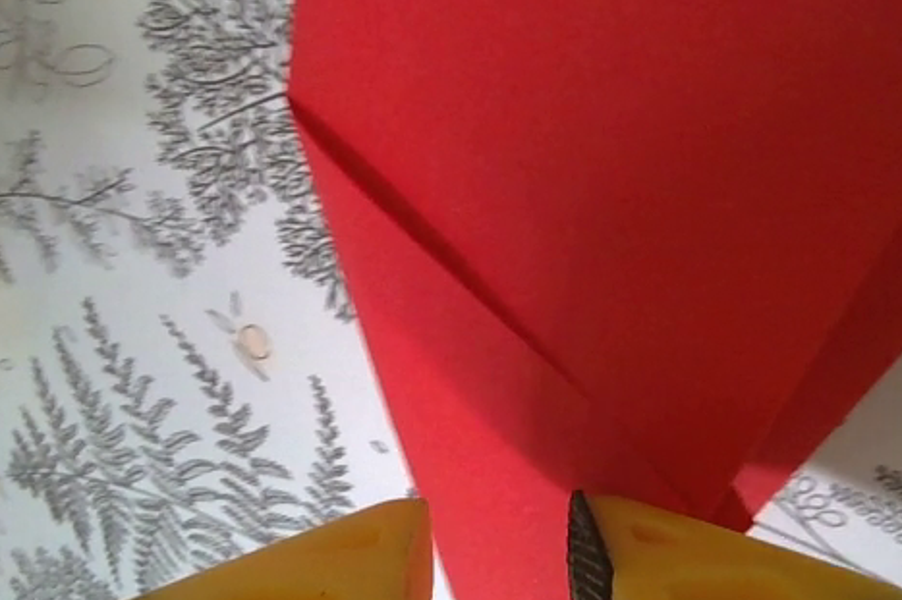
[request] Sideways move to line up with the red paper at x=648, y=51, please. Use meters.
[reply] 0.018 meters to the right
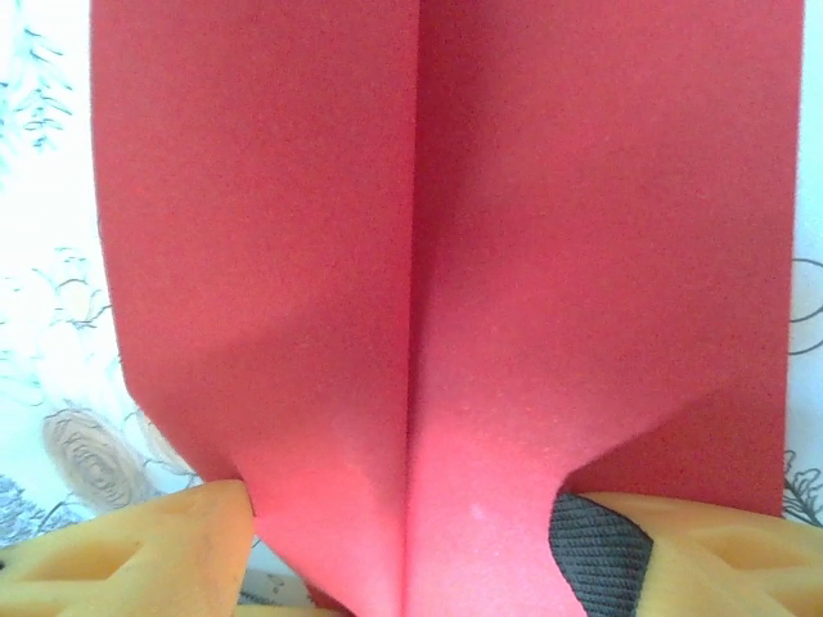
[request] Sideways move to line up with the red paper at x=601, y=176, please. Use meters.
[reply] 0.020 meters to the right
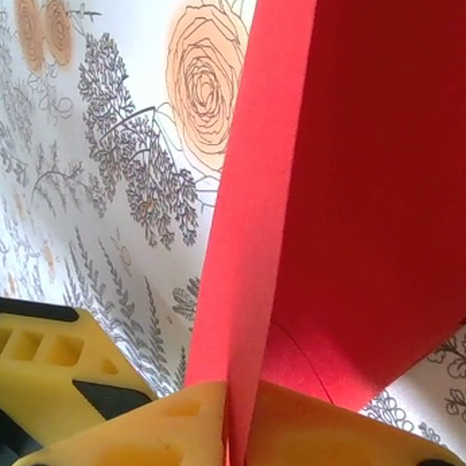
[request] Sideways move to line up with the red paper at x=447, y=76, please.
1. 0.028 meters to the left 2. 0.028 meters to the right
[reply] 2.
